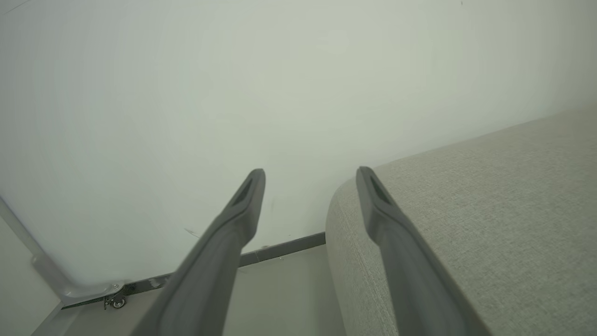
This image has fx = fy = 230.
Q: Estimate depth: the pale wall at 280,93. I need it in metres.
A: 0.577 metres
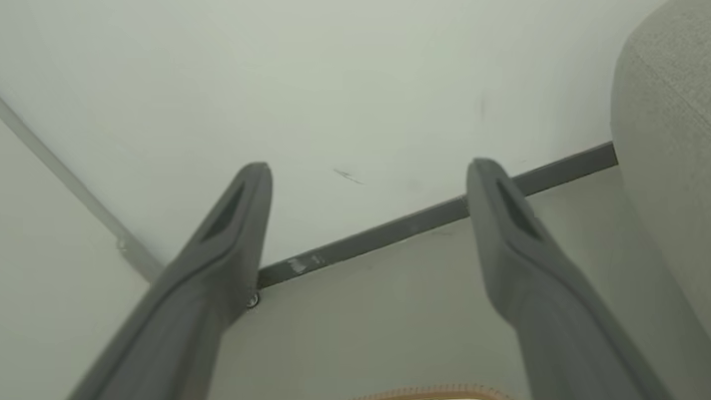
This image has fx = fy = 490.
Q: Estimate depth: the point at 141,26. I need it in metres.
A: 0.777 metres
